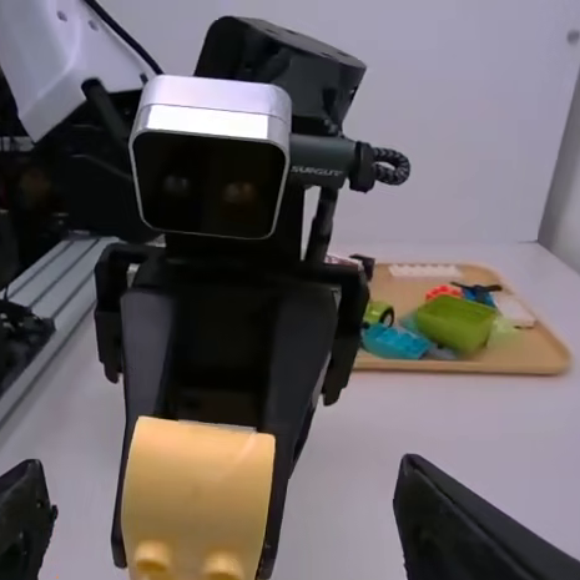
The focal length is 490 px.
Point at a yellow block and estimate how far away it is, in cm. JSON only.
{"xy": [197, 479], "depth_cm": 10.3}
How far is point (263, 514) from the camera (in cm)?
10.4
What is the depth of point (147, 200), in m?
0.134
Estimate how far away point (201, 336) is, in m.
0.169
